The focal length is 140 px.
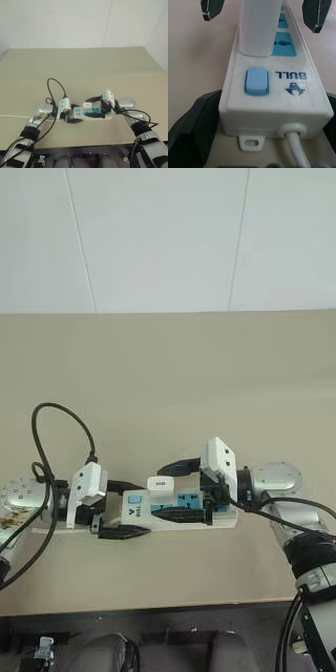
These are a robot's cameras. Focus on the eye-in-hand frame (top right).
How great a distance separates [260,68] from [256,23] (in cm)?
2.6

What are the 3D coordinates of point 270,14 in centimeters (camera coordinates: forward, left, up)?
(7.5, -1.0, 3.8)

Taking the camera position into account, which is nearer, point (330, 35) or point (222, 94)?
point (222, 94)

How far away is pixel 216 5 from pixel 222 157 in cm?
10.1

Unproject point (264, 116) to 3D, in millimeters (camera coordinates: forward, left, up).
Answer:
(67, -6, -16)

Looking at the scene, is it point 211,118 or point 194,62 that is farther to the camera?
point 194,62

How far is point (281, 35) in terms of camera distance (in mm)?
112

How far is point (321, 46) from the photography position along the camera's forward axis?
6.47 inches

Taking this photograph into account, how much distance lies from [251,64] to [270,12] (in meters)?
0.03

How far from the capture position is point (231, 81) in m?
0.08

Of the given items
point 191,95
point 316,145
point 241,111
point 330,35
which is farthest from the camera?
point 330,35

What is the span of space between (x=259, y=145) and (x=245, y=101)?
3.4 cm

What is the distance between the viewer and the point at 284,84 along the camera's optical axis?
0.08 meters

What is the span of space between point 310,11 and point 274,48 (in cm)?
3.6

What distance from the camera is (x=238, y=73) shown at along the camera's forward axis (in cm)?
8.2

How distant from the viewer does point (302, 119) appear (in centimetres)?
6.9

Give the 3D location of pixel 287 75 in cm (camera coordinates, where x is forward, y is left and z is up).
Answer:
(8.2, -2.1, 0.5)

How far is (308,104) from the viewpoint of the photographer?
0.07m

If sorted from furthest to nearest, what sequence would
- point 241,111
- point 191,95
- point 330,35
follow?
point 330,35, point 191,95, point 241,111

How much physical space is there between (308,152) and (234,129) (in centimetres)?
4.8

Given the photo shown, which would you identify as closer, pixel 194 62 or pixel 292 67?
pixel 292 67

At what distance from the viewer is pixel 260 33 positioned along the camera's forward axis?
0.08m

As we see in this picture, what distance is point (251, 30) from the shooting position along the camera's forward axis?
0.269 ft
